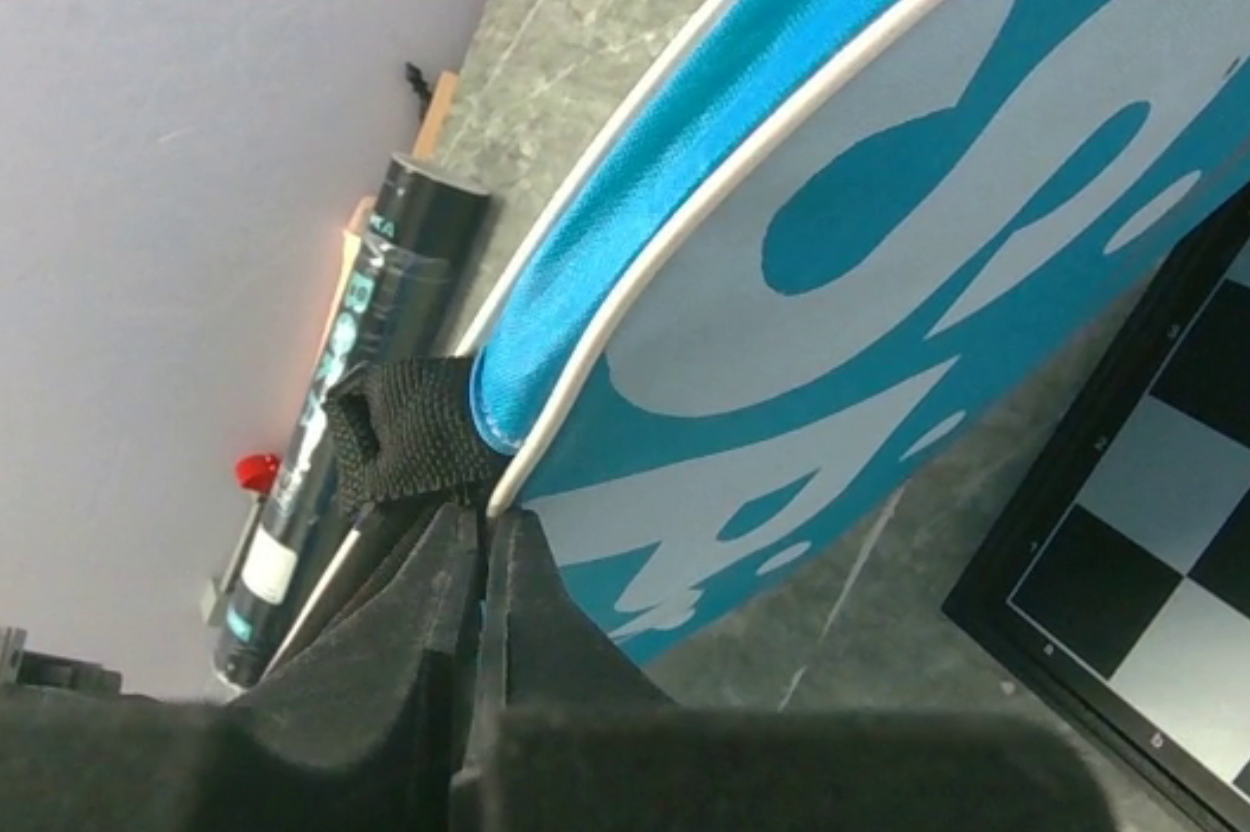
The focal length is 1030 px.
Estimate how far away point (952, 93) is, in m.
0.120
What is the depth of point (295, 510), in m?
0.707
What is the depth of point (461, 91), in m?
0.746
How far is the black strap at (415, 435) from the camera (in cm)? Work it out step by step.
Physical size ≈ 2.0 cm
Opposite edges: (406, 360), (424, 496)
Size in pixels = √((424 - 406)² + (496 - 360)²) = 137 px
Depth = focal length × physical size / size in pixels = 1030 × 2.0 / 137 = 15.0 cm
